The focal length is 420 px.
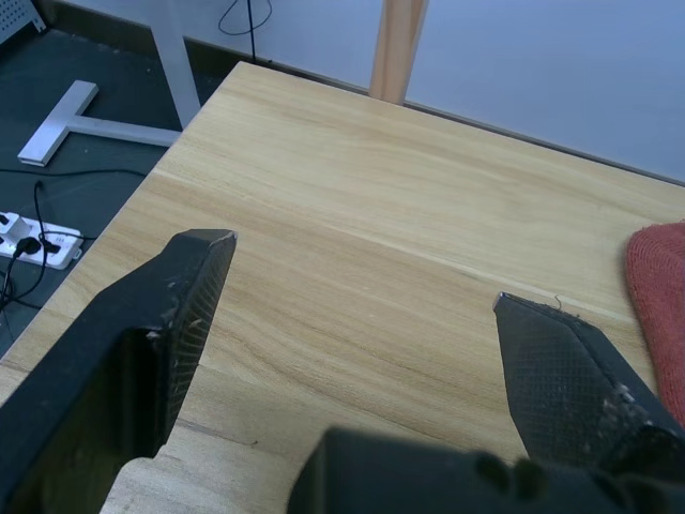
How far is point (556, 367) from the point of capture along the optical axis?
77 millimetres

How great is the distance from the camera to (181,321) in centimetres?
6.5

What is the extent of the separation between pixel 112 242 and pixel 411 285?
0.159m

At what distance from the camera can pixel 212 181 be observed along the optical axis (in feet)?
0.843

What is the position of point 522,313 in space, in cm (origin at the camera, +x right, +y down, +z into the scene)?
(4.0, 1.2, 9.1)

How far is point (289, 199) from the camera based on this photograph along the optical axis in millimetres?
250

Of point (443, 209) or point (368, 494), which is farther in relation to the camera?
point (443, 209)

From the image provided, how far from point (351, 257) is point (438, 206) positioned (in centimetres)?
5.9

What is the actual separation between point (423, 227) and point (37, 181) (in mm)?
1368

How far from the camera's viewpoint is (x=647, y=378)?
6.85 inches

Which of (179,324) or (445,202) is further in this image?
(445,202)

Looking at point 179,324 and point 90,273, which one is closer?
point 179,324

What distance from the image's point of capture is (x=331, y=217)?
241 mm

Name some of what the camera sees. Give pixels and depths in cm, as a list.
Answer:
- power strip [61,257]: 105.0 cm

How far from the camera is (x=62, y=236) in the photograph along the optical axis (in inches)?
42.89

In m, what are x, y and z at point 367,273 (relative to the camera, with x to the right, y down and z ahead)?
(0.013, 0.009, 0.216)

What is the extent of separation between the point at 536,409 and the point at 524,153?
208mm

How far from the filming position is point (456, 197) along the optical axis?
24.0cm
